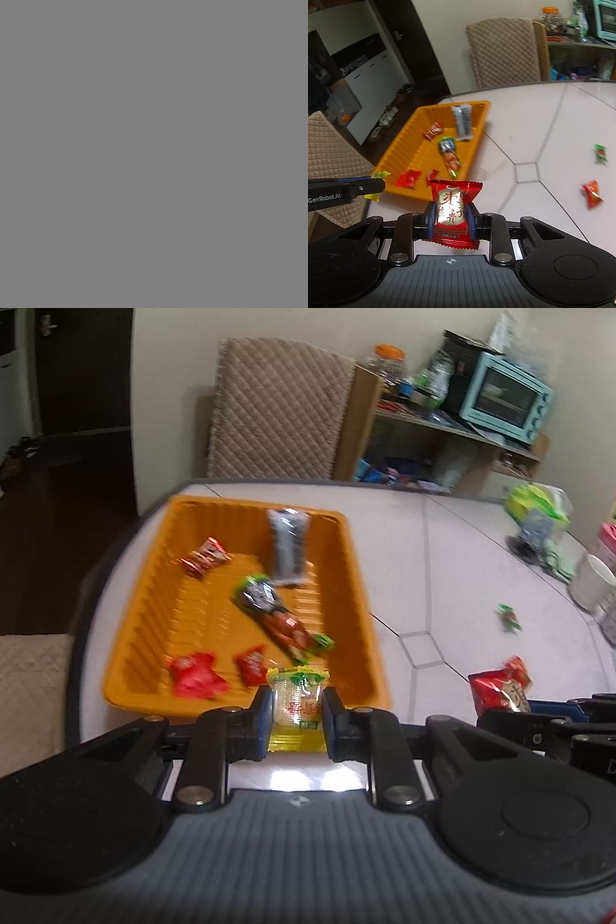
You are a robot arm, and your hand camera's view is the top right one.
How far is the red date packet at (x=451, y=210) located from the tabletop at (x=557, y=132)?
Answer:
Around 35.5 cm.
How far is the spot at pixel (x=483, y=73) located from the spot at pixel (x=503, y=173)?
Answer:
Around 95.1 cm.
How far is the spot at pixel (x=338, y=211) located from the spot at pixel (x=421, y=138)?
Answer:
Around 67.7 cm.
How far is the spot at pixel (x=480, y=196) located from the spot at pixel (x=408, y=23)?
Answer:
Around 309.3 cm.
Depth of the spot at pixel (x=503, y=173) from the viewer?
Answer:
Estimated at 34.6 cm.
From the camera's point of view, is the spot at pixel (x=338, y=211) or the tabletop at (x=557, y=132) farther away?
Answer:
The spot at pixel (x=338, y=211), I'd say.
